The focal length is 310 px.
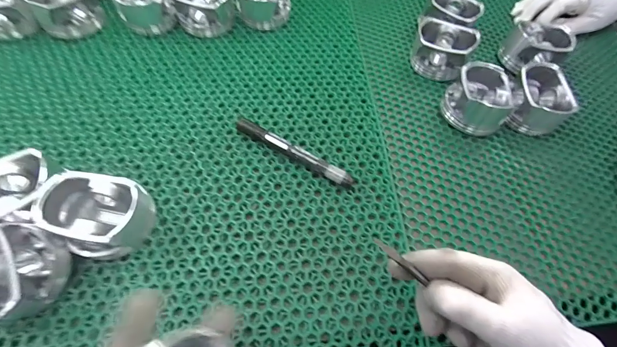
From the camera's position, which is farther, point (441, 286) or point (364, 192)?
point (364, 192)

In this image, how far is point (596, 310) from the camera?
28.3cm

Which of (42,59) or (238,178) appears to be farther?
(42,59)

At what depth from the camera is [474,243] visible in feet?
1.002

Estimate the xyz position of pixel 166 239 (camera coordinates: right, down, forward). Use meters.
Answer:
(-0.135, 0.063, 0.295)

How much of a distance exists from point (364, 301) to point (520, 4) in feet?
1.732

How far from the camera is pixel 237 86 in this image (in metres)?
0.391

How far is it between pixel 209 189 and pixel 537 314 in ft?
0.968

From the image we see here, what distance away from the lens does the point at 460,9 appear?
443mm

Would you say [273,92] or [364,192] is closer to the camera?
[364,192]

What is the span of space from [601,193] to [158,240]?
48.1 centimetres

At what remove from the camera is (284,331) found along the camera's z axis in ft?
0.858

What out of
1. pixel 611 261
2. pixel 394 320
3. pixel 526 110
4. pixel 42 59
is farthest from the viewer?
pixel 42 59

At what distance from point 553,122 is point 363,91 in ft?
0.768

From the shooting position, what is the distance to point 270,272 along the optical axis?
0.933 feet

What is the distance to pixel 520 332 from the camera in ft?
0.641

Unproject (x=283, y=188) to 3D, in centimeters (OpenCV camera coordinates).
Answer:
(-2.7, 1.5, 32.5)

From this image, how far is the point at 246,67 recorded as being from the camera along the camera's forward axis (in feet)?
1.338

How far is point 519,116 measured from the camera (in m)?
0.367

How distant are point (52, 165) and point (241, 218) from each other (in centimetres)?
21.0

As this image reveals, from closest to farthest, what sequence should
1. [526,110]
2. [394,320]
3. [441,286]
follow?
[441,286] < [394,320] < [526,110]

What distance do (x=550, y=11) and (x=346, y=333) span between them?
21.17 inches

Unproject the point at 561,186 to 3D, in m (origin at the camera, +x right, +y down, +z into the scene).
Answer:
(0.288, 0.015, 0.341)
